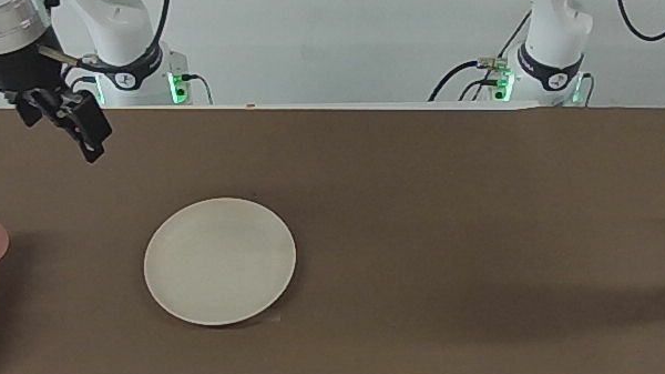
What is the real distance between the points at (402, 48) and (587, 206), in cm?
97.1
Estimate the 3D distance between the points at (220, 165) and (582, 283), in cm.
62.1
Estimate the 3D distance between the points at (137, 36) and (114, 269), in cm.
45.3
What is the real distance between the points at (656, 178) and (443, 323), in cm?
47.8
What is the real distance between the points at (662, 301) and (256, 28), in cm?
127.5
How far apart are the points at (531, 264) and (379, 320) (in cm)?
25.8
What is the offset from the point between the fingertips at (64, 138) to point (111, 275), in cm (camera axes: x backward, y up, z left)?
-27.8, -16.6, 4.3
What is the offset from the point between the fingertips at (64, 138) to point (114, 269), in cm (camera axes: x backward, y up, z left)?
-28.7, -15.7, 4.1
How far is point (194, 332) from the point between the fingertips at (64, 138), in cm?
34.5
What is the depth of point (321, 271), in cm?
104.3
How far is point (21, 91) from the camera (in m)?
0.634
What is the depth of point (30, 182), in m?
1.135
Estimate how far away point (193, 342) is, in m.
0.968
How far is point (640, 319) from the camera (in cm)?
100.0
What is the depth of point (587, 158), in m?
1.181
